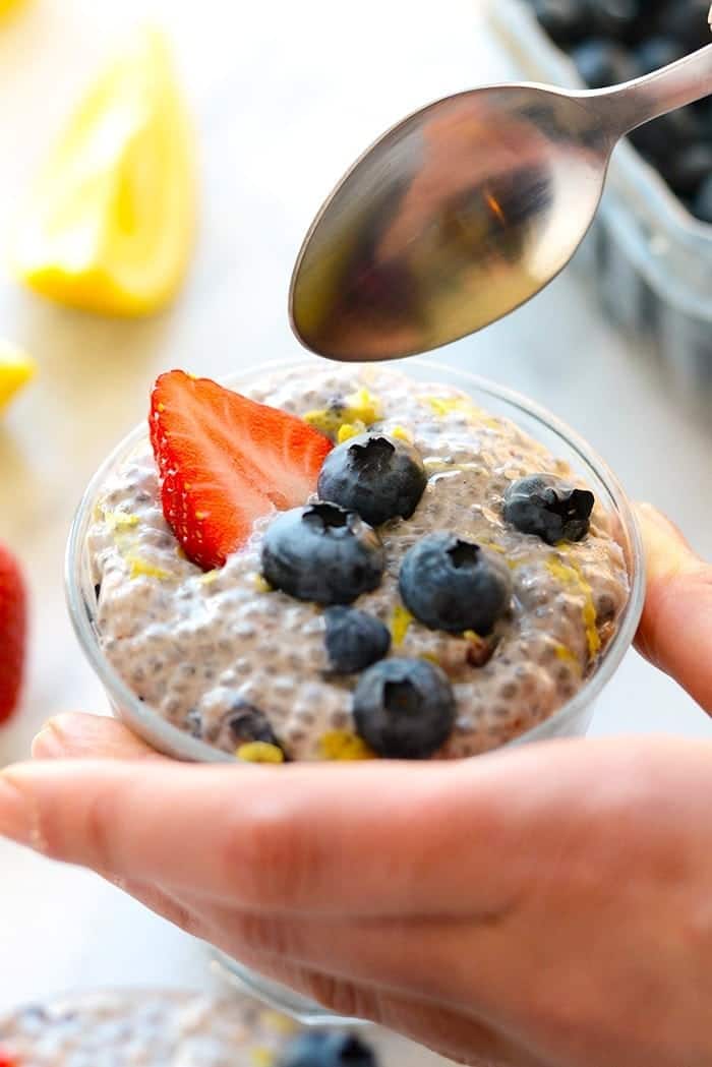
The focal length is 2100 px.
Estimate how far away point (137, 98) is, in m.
0.428
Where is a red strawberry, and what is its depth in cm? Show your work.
Position in the image: (227, 462)
Opposite edges: (165, 374), (262, 514)
Apparent size = √((262 − 165)² + (514 − 374)²) = 170 px
Actual size ≈ 2.2 cm
Distance from the camera = focal length × actual size / apparent size = 2100 × 2.2 / 170 = 27.2 cm
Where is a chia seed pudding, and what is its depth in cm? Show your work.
Position in the image: (284, 638)
Opposite edges: (96, 621), (621, 552)
Apparent size = √((621 − 96)² + (621 − 552)²) = 530 px
Actual size ≈ 6.7 cm
Distance from the camera = focal length × actual size / apparent size = 2100 × 6.7 / 530 = 26.5 cm
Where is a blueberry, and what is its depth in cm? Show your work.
Position in the image: (322, 553)
Opposite edges: (262, 545), (384, 565)
Apparent size = √((384 − 262)² + (565 − 545)²) = 124 px
Actual size ≈ 1.5 cm
Distance from the camera = focal length × actual size / apparent size = 2100 × 1.5 / 124 = 25.4 cm
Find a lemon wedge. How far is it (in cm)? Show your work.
Position in the image: (114, 193)
Opposite edges: (84, 308), (157, 31)
Apparent size = √((157 − 84)² + (308 − 31)²) = 286 px
Actual size ≈ 5.7 cm
Distance from the camera = focal length × actual size / apparent size = 2100 × 5.7 / 286 = 41.9 cm
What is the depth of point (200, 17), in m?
0.469
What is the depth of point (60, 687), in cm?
35.2
